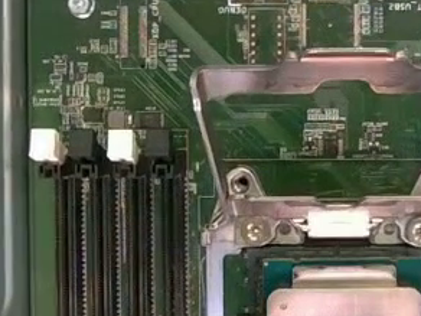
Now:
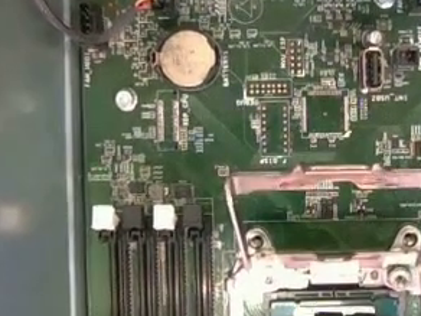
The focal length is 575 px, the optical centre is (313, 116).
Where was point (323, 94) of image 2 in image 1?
[328, 0]
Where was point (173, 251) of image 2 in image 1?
[135, 192]
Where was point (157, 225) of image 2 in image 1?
[113, 155]
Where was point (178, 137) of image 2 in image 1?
[145, 53]
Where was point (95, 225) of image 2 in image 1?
[34, 155]
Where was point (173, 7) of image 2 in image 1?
out of view
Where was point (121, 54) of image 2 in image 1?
out of view
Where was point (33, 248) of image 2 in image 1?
out of view
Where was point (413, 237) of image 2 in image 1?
out of view
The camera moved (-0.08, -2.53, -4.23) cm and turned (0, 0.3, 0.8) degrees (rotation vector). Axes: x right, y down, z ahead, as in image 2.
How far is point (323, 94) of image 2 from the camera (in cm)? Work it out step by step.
Same point in image 1: (328, 0)
Lens distortion: small
With the camera's turn undone = (328, 0) rotated by (0, -0.3, -0.8) degrees = (323, 0)
Parallax in y = 0 - 94 = -94 px
Pixels from centre = 0 - 116 = -116 px
Depth = (focal length · move down - pixels from centre · move ahead) / parallax = (575 · (-2.53) - (-116) · (-4.23)) / (-94) = (-1454.75 - 490.68) / (-94) = -1945.43 / (-94) = 20.7 cm
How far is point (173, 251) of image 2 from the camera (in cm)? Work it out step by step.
Same point in image 1: (135, 192)
Lens distortion: small
With the camera's turn undone = (135, 192) rotated by (0, -0.3, -0.8) degrees = (133, 195)
Parallax in y = 195 - 251 = -56 px
Pixels from centre = 195 - 116 = 79 px
Depth = (focal length · move down - pixels from centre · move ahead) / parallax = (575 · (-2.53) - 79 · (-4.23)) / (-56) = (-1454.75 - (-334.17)) / (-56) = -1120.58 / (-56) = 20.0 cm
